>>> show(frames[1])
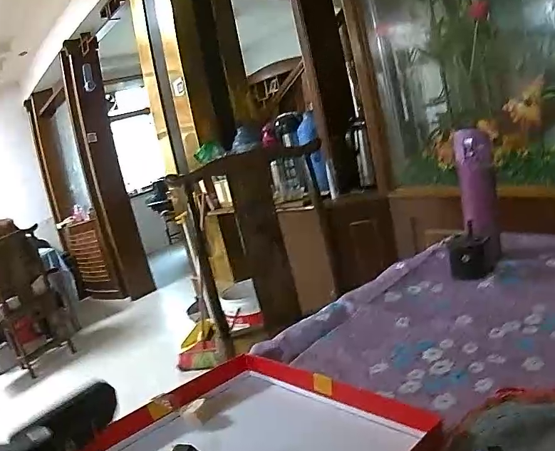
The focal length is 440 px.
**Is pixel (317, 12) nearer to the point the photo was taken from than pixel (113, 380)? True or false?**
true

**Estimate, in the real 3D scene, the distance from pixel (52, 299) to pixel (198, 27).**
2.1 metres

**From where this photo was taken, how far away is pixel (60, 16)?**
3.5 metres

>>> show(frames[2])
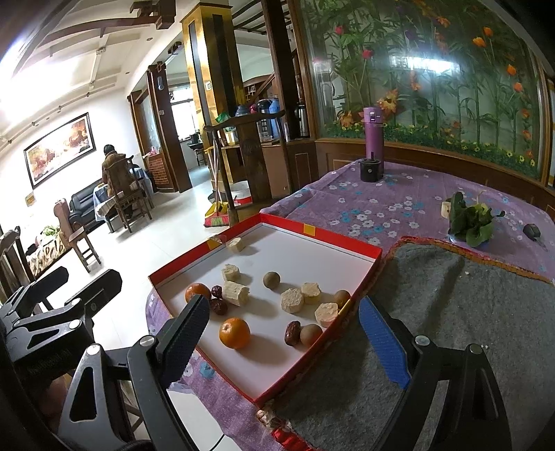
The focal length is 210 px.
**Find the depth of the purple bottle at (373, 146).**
0.6 metres

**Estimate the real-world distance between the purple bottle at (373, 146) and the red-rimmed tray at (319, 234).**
0.4 metres

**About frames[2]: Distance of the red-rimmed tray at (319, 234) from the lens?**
0.4 metres

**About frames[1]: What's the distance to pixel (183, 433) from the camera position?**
0.4 metres

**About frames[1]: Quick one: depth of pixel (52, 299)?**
3.0 metres

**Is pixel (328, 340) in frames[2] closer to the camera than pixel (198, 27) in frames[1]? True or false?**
true

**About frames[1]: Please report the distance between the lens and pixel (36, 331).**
3.2 metres

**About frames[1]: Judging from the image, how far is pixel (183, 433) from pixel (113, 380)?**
2.2 metres

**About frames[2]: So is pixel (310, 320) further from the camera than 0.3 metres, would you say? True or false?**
false

